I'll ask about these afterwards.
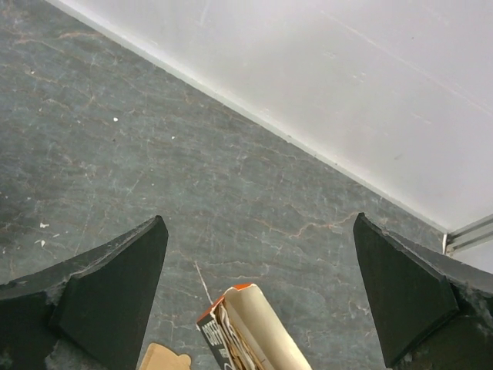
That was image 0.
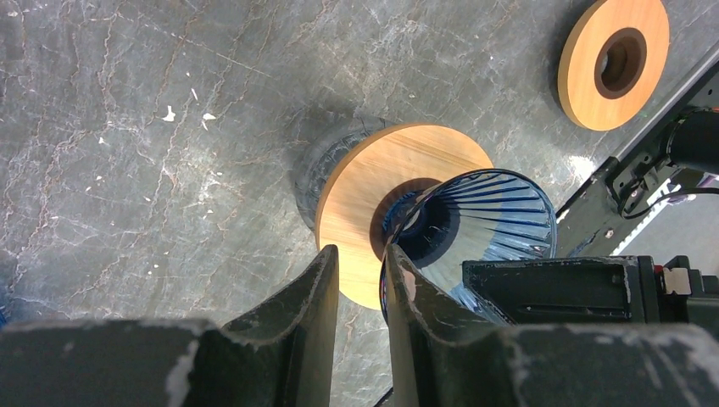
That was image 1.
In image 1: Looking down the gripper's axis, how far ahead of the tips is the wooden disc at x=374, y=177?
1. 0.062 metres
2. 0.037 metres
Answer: 1
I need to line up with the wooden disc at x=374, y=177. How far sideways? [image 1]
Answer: Right 0.007 metres.
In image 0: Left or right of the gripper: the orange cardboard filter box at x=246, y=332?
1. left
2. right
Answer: 1
